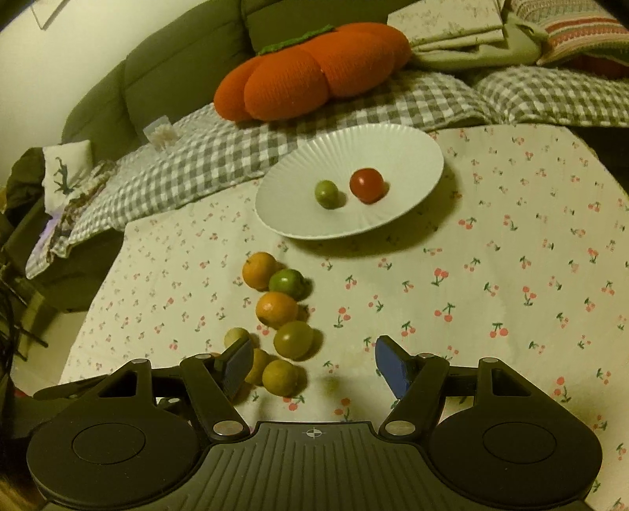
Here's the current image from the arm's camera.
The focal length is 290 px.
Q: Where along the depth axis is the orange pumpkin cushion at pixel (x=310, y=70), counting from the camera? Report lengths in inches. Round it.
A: Somewhere near 13 inches.
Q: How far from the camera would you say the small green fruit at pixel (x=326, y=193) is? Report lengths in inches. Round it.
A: It's about 12 inches away.
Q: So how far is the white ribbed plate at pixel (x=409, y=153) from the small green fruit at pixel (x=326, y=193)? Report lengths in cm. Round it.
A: Roughly 11 centimetres.
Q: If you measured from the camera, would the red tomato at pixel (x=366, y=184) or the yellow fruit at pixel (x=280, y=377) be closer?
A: The nearer one is the yellow fruit.
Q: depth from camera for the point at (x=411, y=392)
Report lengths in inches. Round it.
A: Its depth is about 3 inches.
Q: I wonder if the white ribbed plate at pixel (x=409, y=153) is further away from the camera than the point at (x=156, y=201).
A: nope
